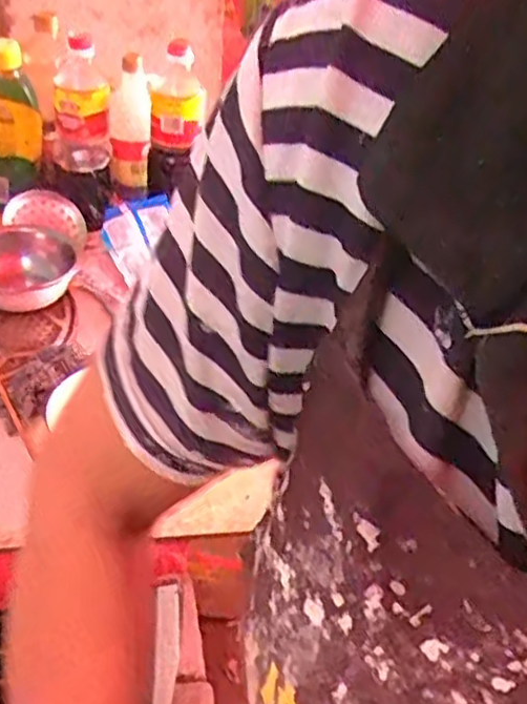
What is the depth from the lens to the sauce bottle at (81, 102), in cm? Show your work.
Opposite edges: (82, 32), (81, 173)
True size across the view ≈ 17.9 cm
Size in the image = √((82 − 81)² + (173 − 32)²) = 141 px
Focal length ≈ 730 px
Distance = focal length × true size ÷ size in the image = 730 × 17.9 ÷ 141 = 92.7 cm
